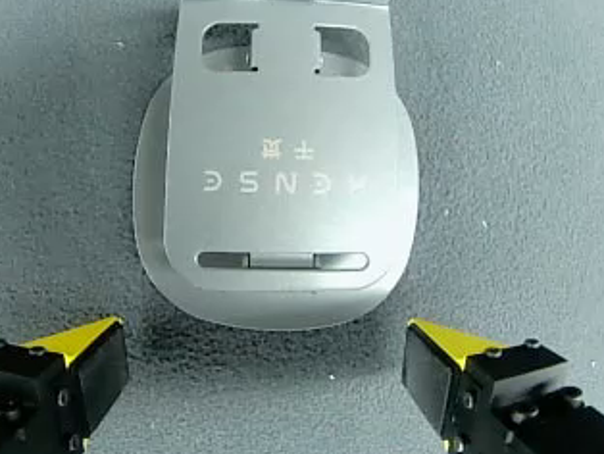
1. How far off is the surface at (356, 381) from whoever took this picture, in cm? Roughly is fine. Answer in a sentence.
In this image, the depth of the surface at (356, 381) is roughly 12 cm.
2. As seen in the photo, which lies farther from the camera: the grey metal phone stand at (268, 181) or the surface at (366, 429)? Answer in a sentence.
Of the grey metal phone stand at (268, 181) and the surface at (366, 429), the more distant from the viewpoint is the surface at (366, 429).
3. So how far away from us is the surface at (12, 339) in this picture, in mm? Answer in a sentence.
The camera is separated from the surface at (12, 339) by 108 mm.
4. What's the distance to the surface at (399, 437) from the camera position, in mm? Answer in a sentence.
The camera is separated from the surface at (399, 437) by 124 mm.
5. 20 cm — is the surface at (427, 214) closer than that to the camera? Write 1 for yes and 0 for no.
1
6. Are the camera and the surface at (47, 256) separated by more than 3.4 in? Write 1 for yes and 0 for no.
1
